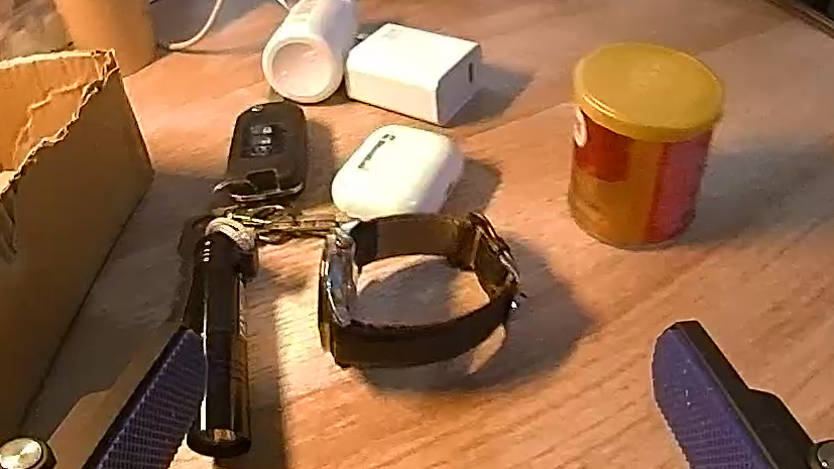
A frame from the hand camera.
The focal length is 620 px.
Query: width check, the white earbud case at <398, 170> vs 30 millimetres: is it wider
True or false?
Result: true
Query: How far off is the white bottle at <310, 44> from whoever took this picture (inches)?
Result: 11.9
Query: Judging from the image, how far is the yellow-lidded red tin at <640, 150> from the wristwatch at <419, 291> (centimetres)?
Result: 9.4
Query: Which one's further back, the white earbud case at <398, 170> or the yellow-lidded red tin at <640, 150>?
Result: white earbud case
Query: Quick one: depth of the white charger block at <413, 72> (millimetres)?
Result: 295
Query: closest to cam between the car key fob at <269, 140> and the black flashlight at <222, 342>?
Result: black flashlight
